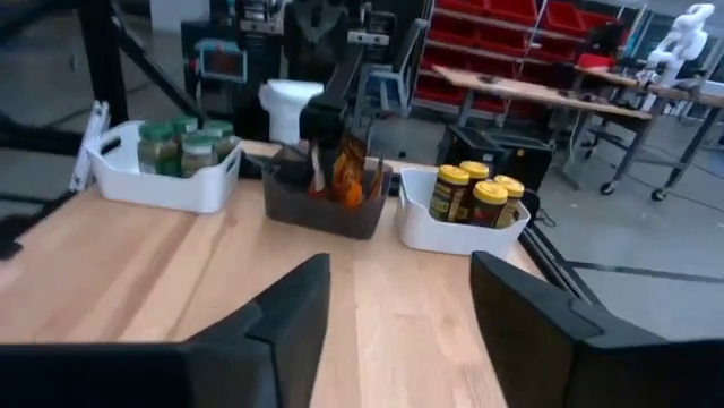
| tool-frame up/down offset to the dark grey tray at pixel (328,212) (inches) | down: 5.8 |
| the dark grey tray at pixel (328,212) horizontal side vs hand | left |
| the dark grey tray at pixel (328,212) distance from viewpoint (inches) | 21.8 |
